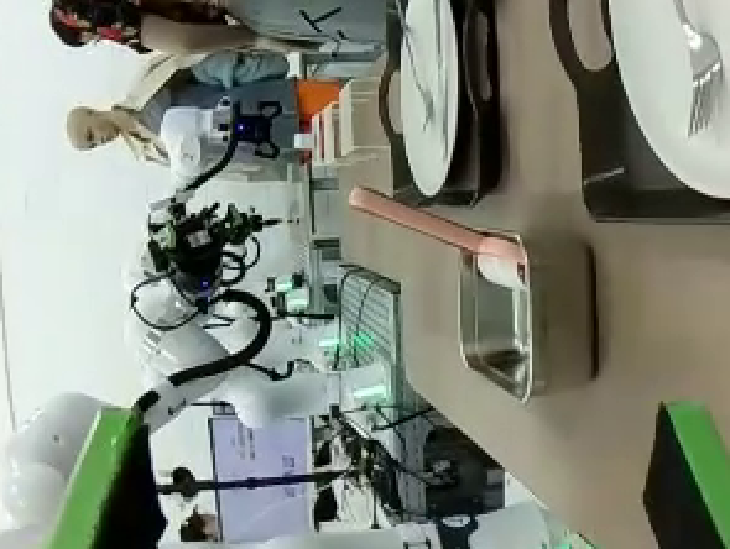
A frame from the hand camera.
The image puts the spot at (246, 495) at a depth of 3.06 metres.
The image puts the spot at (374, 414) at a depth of 2.23 metres.
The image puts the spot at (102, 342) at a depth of 4.87 metres.
